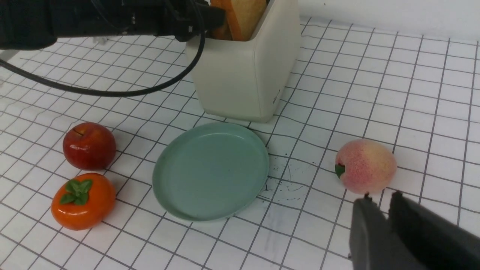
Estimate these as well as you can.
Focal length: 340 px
Q: Determine which object is narrower in real life: the peach or the plate at (210, 171).
a. the peach
b. the plate
A: a
Q: To reach the bread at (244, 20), which vertical direction in the picture must the peach travel?
a. down
b. up
A: b
Q: For the peach to end up at the bread, does it shift right or left?
a. right
b. left
A: b
Q: Look at the plate at (210, 171): is the peach to its left or its right in the photo?
a. left
b. right
A: b
Q: If the robot picked up the plate at (210, 171), which way would it have to carry it in the image to reach the bread, down or up?
a. down
b. up
A: b
